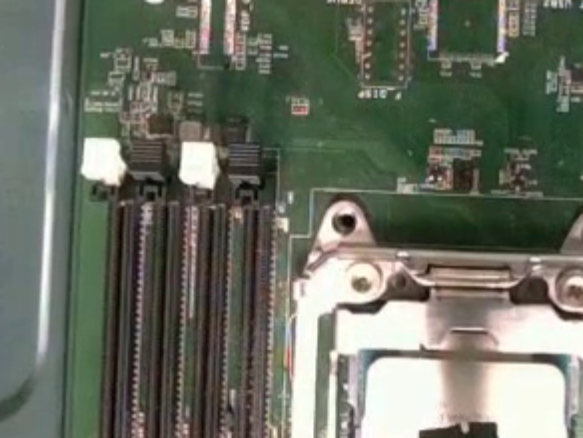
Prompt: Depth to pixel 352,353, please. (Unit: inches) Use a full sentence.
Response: Pixel 352,353 appears at a camera distance of 7.1 inches.

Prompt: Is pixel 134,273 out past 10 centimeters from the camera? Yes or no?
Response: Yes

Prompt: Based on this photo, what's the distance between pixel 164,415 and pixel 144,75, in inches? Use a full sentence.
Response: distance from pixel 164,415 to pixel 144,75 is roughly 3.0 inches

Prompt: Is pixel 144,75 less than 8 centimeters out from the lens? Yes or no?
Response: No

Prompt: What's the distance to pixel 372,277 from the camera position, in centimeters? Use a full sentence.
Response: In camera coordinates, pixel 372,277 has a depth of 17.4 centimeters.

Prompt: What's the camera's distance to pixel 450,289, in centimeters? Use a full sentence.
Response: The distance from the camera to pixel 450,289 is 17.2 centimeters.

